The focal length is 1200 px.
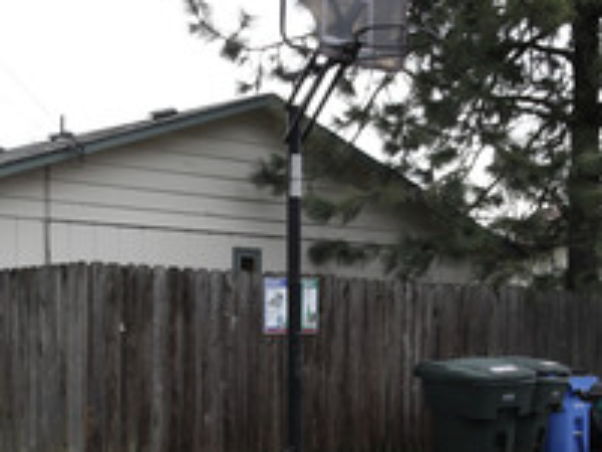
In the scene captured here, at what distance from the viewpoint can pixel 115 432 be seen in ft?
32.9

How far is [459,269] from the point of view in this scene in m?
15.7

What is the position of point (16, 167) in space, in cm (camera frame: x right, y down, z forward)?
(-278, -57, 1182)

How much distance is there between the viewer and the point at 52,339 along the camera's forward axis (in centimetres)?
996

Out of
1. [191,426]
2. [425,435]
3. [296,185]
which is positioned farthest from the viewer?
[425,435]

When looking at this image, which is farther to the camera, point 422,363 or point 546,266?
point 546,266

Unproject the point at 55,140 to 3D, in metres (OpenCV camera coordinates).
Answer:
(-2.74, -0.95, 13.54)

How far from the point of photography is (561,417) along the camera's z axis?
40.3ft

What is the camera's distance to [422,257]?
45.4ft

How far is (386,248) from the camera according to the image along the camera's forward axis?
1459 cm

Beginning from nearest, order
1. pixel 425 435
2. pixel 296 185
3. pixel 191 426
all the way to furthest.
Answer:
pixel 296 185 → pixel 191 426 → pixel 425 435

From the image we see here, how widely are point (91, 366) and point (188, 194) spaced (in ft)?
13.4

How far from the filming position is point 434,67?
1304 cm

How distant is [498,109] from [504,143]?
480mm

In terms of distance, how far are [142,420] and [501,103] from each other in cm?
553

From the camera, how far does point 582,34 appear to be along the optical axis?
13521 millimetres

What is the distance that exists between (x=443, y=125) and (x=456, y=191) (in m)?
0.73

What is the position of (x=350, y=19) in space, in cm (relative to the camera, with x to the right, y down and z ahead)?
(39, -160, 955)

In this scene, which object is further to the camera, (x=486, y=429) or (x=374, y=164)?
(x=374, y=164)

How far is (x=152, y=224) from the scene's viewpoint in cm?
1326

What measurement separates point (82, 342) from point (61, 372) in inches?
12.5

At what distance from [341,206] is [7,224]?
3621mm

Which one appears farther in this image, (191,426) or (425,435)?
(425,435)
